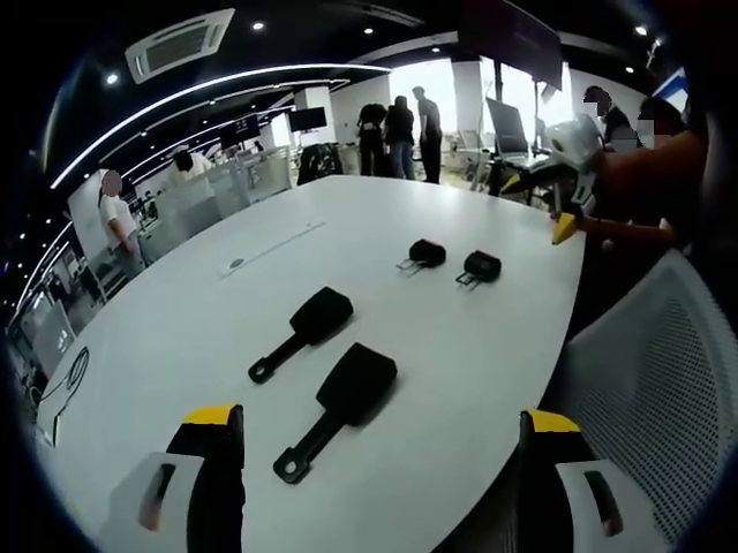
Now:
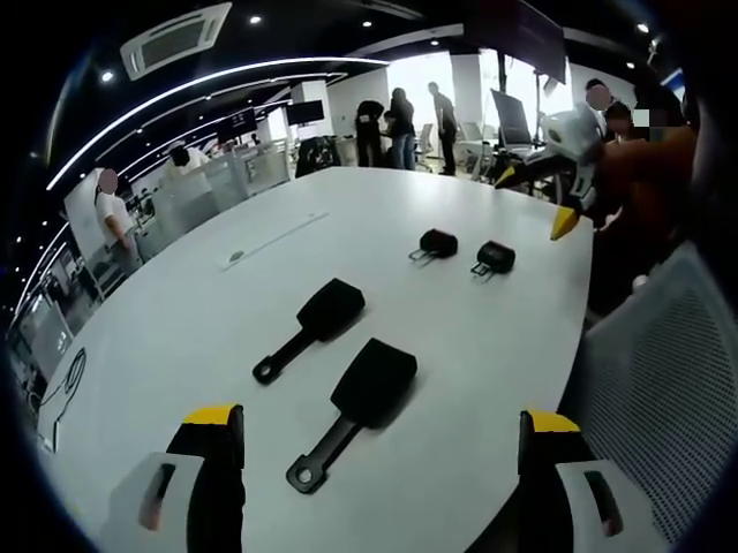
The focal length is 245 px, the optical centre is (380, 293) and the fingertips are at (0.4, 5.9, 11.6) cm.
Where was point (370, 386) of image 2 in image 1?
[351, 386]
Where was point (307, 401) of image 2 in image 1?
[295, 399]
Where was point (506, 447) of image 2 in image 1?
[482, 447]
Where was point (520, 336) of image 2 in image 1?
[500, 344]
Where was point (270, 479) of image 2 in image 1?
[259, 470]
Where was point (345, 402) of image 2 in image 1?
[329, 401]
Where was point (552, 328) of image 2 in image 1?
[535, 337]
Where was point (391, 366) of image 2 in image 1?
[372, 369]
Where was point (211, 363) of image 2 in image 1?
[210, 364]
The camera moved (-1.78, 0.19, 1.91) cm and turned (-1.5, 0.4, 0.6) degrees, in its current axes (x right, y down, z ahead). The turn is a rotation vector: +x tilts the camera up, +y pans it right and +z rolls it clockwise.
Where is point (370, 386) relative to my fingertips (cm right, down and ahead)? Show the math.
In image 1: (351, 386)
Lens distortion: small
With the camera's turn undone = (351, 386) rotated by (1.5, -0.4, -0.6) degrees = (350, 379)
Parallax in x = 350 - 370 = -20 px
Pixels from centre = 350 - 380 = -30 px
Depth = (focal length × move right - pixels from centre × move ahead) / parallax = (245 × (-1.78) - (-30) × 1.91) / (-20) = (-436.1 - (-57.3)) / (-20) = -378.8 / (-20) = 18.9 cm
Right of the camera ≈ -0.8 cm
Down from the camera ≈ 7.6 cm
From the fingertips = (right, down, depth) - fingertips = (-0.8, 7.6, 18.9) - (0.4, 5.9, 11.6) = (-1.2, 1.7, 7.3) cm
Would closing now pinch that exact spot? no
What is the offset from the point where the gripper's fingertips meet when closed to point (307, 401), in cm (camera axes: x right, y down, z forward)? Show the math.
In image 1: (295, 399)
Lens distortion: too large to triangulate
Estimated depth ≈ 21.5 cm
Right of the camera ≈ -7.1 cm
Down from the camera ≈ 10.6 cm
From the fingertips = (right, down, depth) - fingertips = (-7.1, 10.6, 21.5) - (0.4, 5.9, 11.6) = (-7.5, 4.7, 9.9) cm
Would closing now pinch that exact spot? no
